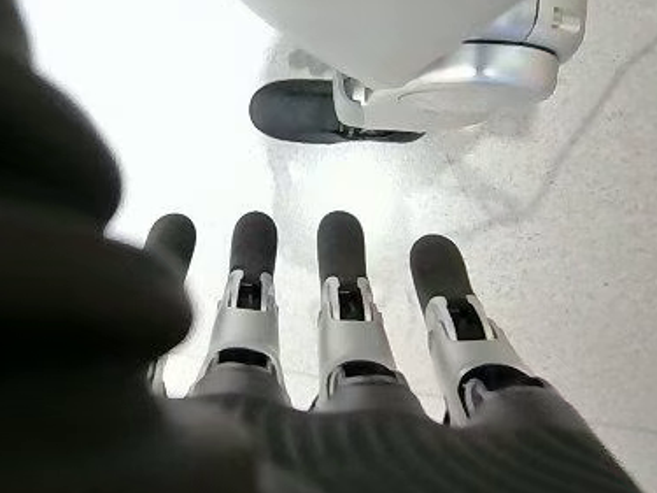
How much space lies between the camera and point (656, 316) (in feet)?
1.638

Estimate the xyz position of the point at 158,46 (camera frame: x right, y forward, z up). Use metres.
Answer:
(-0.161, 0.469, 0.192)

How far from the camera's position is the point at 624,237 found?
488mm

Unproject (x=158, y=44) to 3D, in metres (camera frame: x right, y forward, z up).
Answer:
(-0.161, 0.468, 0.193)

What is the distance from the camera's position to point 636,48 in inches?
18.18

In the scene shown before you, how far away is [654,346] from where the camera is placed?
1.655 feet

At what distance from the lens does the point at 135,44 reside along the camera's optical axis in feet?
1.527

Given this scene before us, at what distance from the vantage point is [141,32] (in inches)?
18.29

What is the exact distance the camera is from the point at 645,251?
0.491m

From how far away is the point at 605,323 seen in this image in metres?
0.498

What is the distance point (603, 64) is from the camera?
461 millimetres
